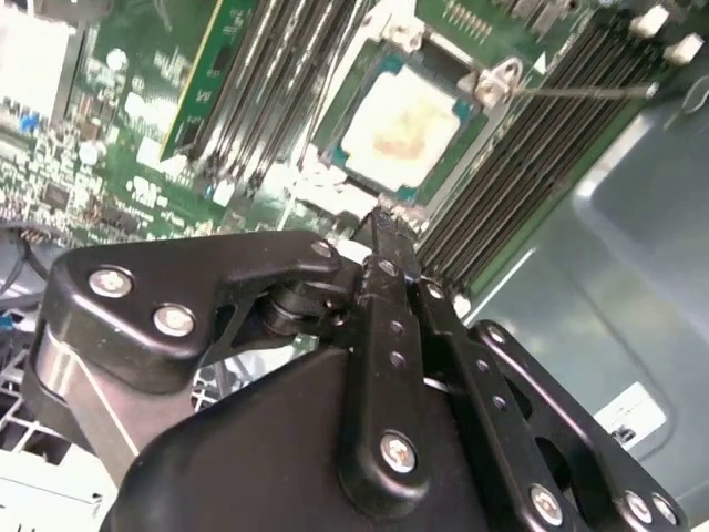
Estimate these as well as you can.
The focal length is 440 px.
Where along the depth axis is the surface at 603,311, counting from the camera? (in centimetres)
around 17.3cm
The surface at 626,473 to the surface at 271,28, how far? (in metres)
around 0.188m
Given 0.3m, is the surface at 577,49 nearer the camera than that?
yes
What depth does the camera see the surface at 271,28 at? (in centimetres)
around 17.8cm
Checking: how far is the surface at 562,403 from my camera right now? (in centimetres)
around 10.2cm
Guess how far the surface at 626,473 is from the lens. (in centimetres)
around 8.7cm
